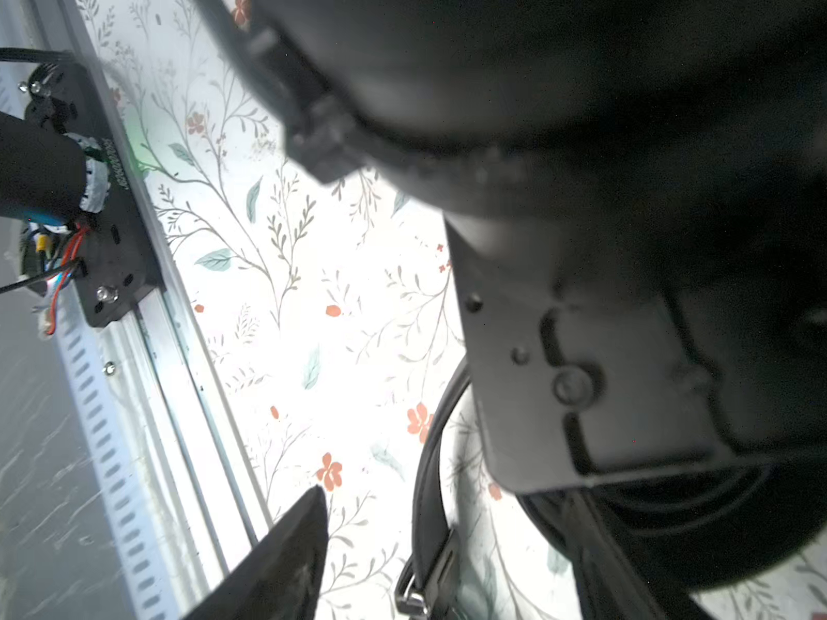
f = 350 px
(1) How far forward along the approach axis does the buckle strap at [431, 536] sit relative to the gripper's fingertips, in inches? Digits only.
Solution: 1.5
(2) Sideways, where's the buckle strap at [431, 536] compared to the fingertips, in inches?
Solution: 0.4 to the left
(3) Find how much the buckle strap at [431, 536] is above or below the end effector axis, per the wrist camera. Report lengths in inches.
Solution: 3.0 down
